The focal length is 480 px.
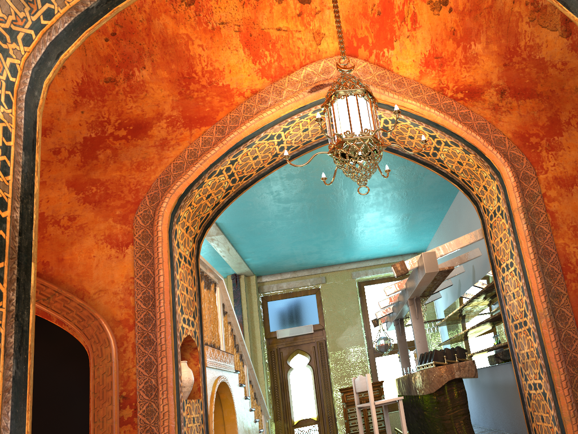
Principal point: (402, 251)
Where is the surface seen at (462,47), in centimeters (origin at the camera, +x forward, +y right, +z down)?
(556, 63, -236)

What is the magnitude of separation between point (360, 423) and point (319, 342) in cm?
596

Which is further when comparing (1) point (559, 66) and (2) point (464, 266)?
(2) point (464, 266)

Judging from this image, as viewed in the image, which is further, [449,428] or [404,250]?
[404,250]

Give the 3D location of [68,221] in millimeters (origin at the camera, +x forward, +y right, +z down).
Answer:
(4662, -3272, -293)

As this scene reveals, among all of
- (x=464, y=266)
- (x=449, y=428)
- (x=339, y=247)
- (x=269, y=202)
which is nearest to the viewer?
(x=449, y=428)

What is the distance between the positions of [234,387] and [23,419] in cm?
474

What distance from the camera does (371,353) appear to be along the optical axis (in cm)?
1236

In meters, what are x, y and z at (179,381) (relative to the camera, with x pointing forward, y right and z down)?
(4.56, -2.11, 1.23)

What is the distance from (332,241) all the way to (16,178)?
830 centimetres

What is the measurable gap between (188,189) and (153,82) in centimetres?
120

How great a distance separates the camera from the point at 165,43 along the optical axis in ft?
16.3

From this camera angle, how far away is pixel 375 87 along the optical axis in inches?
211

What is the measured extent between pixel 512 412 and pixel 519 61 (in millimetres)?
5382

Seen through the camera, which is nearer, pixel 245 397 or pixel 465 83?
pixel 465 83

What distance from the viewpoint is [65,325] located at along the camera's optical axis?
4399 mm

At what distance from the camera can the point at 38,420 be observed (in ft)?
16.0

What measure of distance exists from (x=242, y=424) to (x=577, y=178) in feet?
18.7

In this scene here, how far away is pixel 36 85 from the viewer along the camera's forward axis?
2.75 metres

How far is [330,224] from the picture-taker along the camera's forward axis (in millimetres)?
9688

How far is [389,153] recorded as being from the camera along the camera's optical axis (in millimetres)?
7243

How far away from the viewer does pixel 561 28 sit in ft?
18.8

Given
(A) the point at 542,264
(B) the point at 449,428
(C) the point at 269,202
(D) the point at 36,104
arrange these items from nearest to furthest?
(D) the point at 36,104, (A) the point at 542,264, (B) the point at 449,428, (C) the point at 269,202
